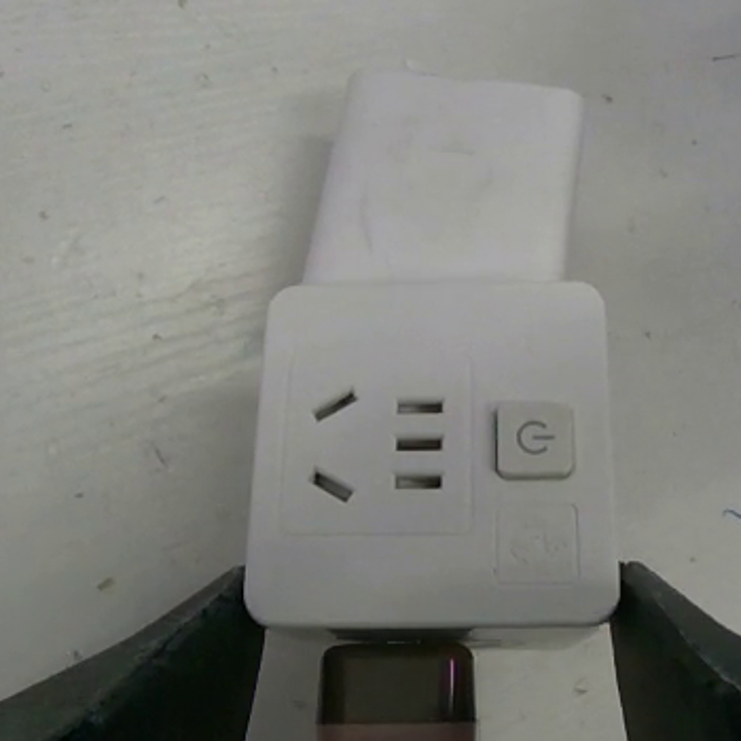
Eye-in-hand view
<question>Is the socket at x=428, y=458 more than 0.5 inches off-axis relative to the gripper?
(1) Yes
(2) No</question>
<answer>1</answer>
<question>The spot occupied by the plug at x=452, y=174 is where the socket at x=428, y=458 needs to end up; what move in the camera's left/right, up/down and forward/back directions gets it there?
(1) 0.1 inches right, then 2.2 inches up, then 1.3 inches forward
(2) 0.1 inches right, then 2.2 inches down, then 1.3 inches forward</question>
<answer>1</answer>
